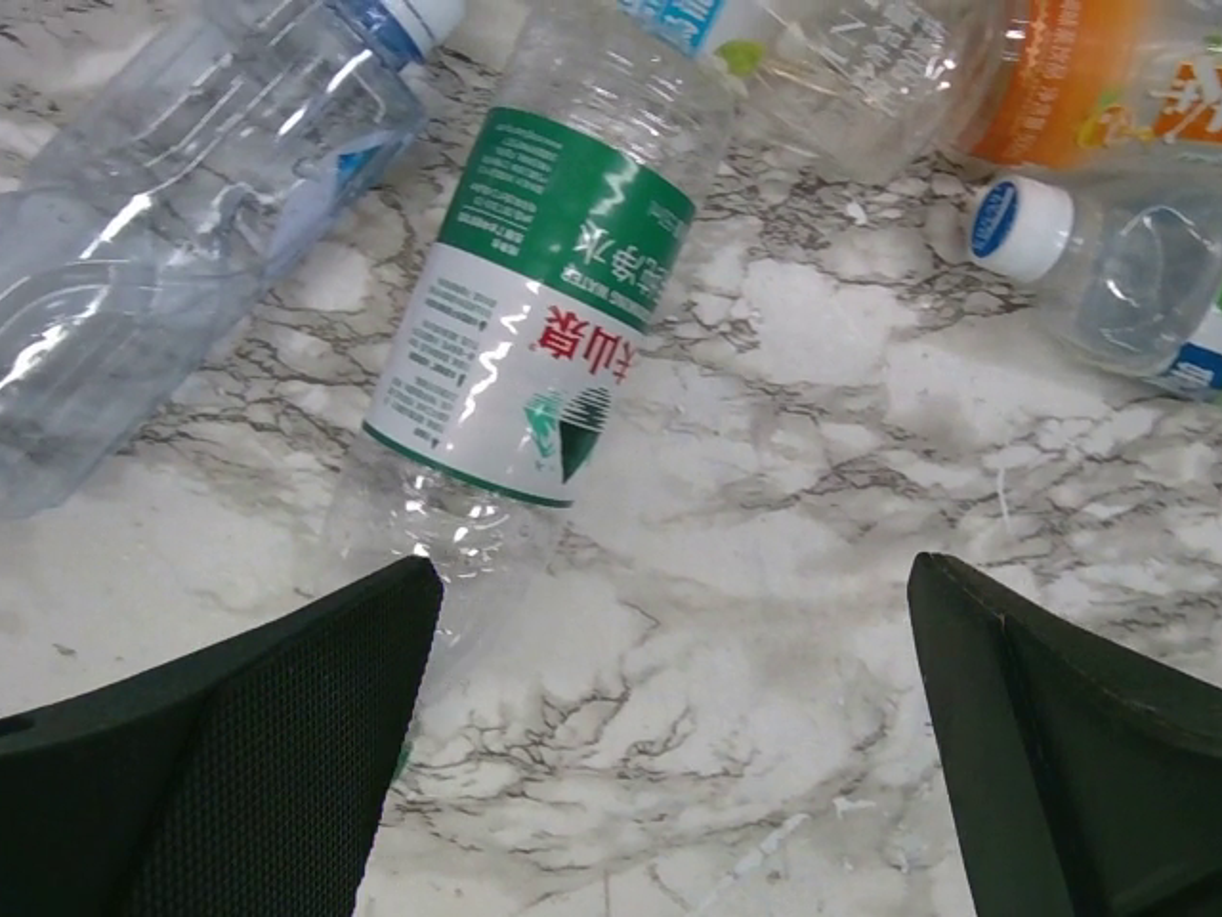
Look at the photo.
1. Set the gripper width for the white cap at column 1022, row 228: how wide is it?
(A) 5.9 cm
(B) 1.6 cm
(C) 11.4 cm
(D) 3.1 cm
D
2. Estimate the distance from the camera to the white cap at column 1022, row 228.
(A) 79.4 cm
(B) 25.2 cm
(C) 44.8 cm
B
